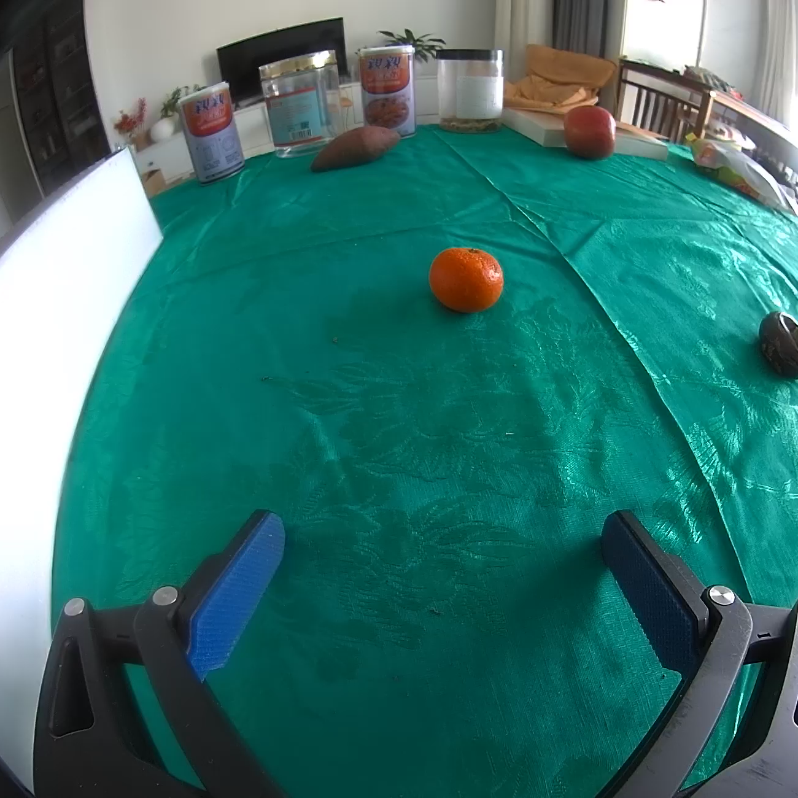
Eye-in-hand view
Question: Suppose an object were set at the exact midpoint of the red apple and the orange mandarin located at (466, 278). Would it show up right of the red apple in the image?
Answer: no

Question: Copying the photo's arrangement of the sweet potato and the red apple onto a shelf, which side would the red apple occupy, right or left?
Answer: right

Question: Would a camera move just long enough to touch the sweet potato be too short to touch the orange mandarin located at (466, 278)?
Answer: no

